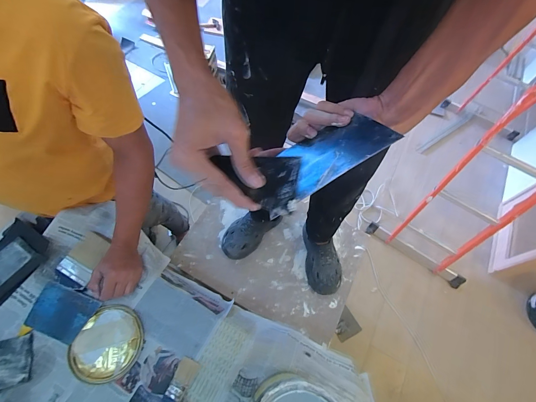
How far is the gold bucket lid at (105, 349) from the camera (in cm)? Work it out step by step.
Edge pixels: (105, 305), (105, 383)
Real span ≈ 17.2 cm
Span in pixels = 383 − 305 = 78 px
Focal length ≈ 280 px
Distance from the camera = focal length × real span / span in pixels = 280 × 17.2 / 78 = 61.7 cm
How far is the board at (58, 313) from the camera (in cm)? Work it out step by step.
Edge pixels: (36, 300), (84, 324)
Real span ≈ 12.4 cm
Span in pixels = √((84 − 36)² + (324 − 300)²) = 54 px
Distance from the camera = focal length × real span / span in pixels = 280 × 12.4 / 54 = 64.3 cm
